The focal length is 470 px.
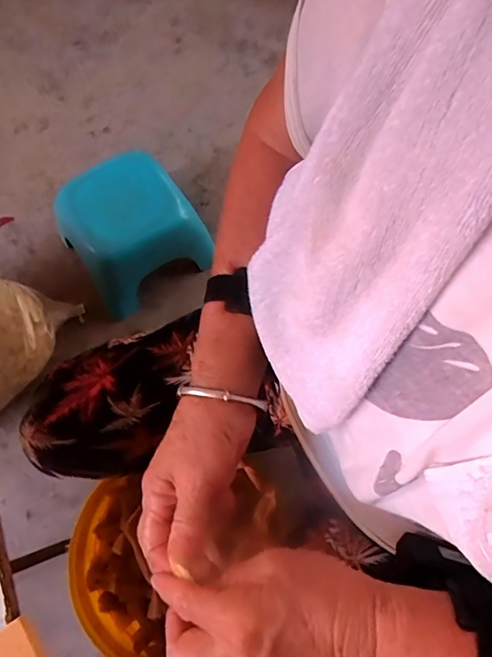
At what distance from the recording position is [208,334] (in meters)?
0.341

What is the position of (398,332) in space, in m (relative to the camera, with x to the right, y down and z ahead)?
(0.077, 0.002, 0.235)

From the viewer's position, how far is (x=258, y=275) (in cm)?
30.7

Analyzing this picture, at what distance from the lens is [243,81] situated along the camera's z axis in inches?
42.85

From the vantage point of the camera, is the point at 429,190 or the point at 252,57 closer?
the point at 429,190

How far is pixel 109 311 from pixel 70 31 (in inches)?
28.37

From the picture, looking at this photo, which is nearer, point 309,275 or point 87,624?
point 309,275

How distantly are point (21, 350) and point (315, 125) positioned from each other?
24.70 inches

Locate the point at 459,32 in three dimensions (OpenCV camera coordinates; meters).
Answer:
(0.071, -0.098, 0.154)

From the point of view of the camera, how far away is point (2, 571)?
32.0cm

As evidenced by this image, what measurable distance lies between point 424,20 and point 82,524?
1.949 feet

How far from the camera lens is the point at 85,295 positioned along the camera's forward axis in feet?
3.040

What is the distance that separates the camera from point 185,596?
28.9 centimetres

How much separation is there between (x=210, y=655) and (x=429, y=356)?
0.709 feet

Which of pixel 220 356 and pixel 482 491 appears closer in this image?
pixel 482 491

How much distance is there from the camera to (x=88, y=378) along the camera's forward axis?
504 mm

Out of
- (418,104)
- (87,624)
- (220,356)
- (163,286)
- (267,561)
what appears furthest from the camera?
(163,286)

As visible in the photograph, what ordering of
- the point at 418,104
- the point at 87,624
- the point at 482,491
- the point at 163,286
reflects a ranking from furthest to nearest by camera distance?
the point at 163,286, the point at 87,624, the point at 482,491, the point at 418,104

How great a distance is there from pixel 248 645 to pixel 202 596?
0.039 meters

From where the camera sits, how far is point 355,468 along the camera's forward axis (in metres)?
0.321

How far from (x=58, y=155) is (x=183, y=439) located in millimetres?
888

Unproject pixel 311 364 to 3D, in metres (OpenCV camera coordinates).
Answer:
(0.042, 0.023, 0.299)

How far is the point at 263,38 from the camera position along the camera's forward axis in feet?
3.594
